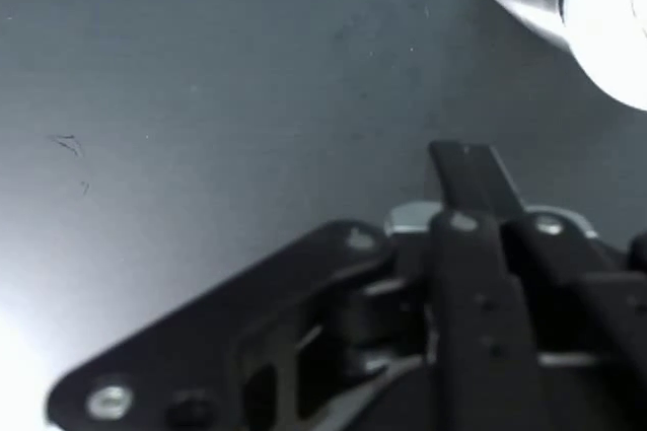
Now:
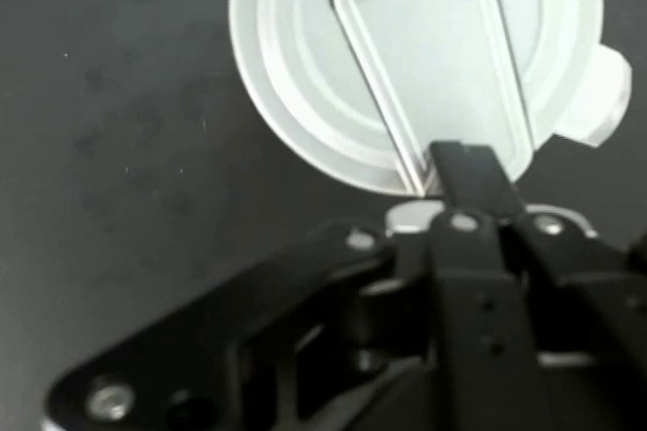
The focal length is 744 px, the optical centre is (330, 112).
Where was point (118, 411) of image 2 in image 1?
on the gripper
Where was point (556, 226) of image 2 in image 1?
on the gripper
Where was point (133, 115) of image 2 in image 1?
[373, 11]
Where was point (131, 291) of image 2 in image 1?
[382, 142]
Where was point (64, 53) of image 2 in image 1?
out of view
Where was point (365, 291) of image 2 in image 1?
on the gripper
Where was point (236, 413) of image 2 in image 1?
on the gripper
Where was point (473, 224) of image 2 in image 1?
on the gripper
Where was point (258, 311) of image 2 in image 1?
on the gripper
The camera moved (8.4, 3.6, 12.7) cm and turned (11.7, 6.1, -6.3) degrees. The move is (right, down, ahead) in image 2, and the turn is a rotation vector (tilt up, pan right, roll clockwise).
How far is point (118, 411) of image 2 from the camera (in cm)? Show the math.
Same point in image 1: it moves with the camera, so can't triangulate
Depth ≈ 8.4 cm
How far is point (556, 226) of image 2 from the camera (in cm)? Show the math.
Same point in image 1: it moves with the camera, so can't triangulate
Depth ≈ 12.8 cm
